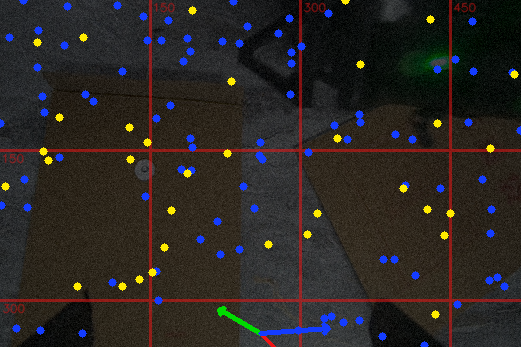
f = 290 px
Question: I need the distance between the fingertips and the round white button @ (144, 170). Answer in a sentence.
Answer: I estimate 11.2 inches.

